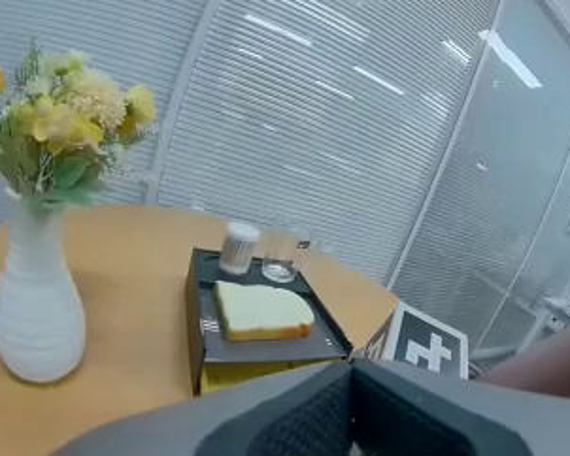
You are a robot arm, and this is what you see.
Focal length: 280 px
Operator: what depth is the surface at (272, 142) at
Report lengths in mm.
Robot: The surface at (272, 142) sits about 1008mm away.
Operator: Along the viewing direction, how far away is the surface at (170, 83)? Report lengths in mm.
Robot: The camera is 880mm from the surface at (170, 83).
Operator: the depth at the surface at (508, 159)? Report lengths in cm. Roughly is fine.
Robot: About 122cm.
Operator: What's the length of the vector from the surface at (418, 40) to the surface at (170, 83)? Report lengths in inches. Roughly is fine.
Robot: The distance is about 38in.
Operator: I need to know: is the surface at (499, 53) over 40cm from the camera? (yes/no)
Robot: yes
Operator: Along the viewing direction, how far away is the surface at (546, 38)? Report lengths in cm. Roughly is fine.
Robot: About 99cm.
